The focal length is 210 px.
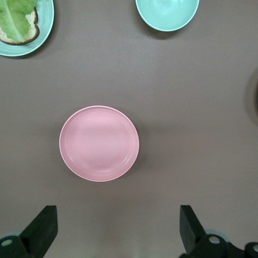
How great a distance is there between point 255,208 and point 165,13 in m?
0.599

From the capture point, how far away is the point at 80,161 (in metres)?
0.549

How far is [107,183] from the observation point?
1.872ft

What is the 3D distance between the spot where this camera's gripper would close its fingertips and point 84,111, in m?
0.376

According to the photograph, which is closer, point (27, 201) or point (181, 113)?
point (181, 113)

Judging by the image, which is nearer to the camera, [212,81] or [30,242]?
[30,242]

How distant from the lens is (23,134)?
53.1 centimetres

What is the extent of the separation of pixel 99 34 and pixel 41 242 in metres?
0.463

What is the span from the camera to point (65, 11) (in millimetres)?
472

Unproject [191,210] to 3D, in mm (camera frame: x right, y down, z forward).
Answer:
(41, 54, 136)

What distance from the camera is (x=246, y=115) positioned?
0.544 metres

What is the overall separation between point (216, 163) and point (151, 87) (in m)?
0.276

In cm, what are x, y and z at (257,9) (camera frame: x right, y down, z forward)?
(30.5, -28.4, 48.8)

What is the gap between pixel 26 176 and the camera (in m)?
0.555

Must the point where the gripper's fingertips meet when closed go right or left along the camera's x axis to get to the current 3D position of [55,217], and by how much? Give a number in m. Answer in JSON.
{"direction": "left", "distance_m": 0.044}

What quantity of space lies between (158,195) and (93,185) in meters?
0.184

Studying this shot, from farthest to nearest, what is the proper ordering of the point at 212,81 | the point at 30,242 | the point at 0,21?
the point at 212,81
the point at 0,21
the point at 30,242

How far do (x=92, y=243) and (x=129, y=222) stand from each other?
128mm

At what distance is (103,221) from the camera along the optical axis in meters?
0.595

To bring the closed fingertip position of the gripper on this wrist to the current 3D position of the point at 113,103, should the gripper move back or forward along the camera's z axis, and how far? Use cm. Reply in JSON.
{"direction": "forward", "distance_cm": 36.1}

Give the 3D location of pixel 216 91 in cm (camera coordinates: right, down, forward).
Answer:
(22.3, -9.5, 52.7)

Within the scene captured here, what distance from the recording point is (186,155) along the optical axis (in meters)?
0.562

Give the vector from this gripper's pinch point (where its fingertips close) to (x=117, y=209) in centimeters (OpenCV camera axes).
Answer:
(-2.7, 16.6, 42.6)

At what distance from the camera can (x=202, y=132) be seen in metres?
0.549

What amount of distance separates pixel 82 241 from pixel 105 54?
0.526m

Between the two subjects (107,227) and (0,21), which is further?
(107,227)

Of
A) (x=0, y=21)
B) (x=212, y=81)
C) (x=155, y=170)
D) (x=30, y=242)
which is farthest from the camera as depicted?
(x=155, y=170)
